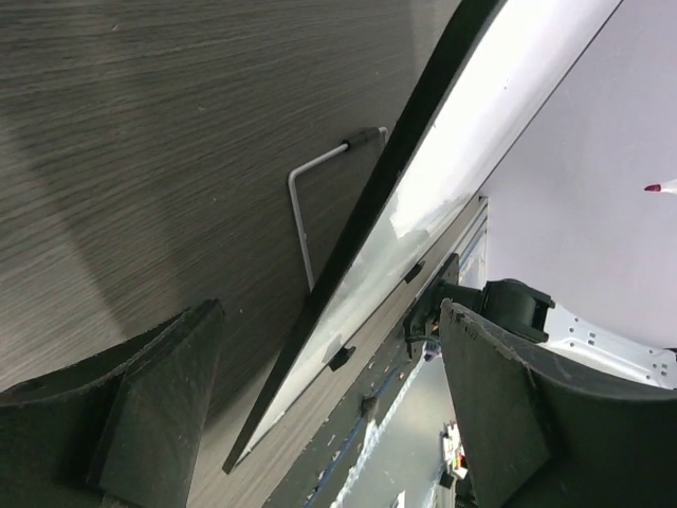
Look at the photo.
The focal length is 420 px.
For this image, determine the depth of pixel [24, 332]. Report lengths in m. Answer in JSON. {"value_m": 0.169}
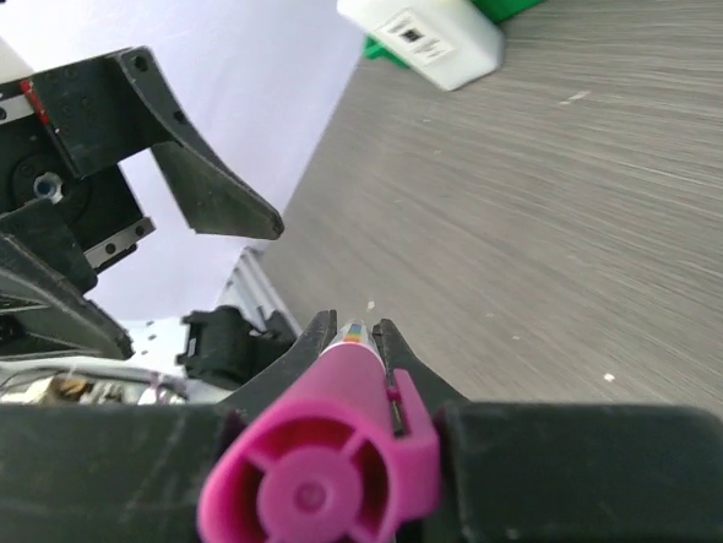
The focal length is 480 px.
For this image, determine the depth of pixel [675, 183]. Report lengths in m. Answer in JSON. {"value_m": 0.327}
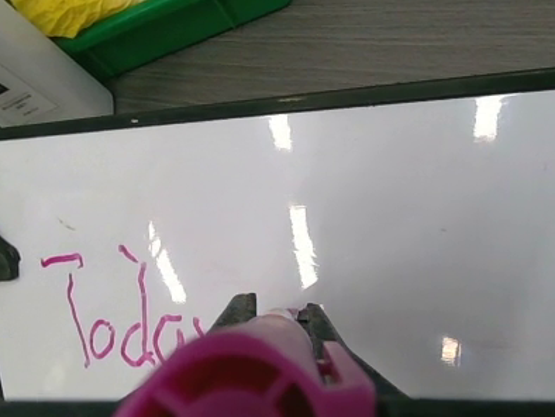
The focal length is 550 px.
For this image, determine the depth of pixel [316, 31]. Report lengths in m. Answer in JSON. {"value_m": 0.439}
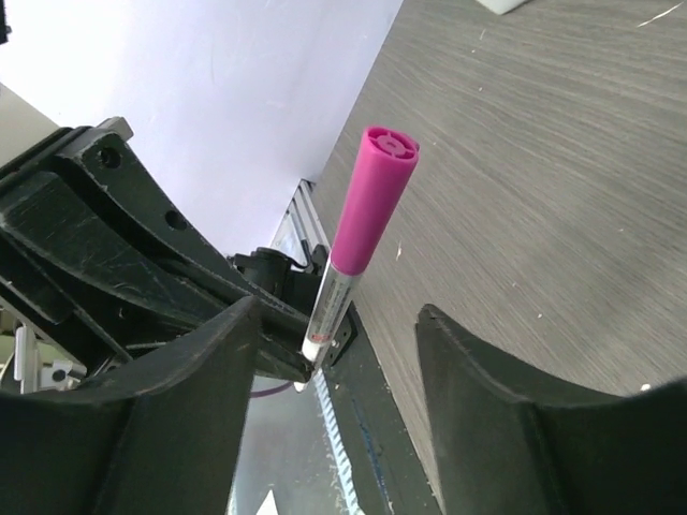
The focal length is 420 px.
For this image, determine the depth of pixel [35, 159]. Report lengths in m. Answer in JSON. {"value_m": 0.143}
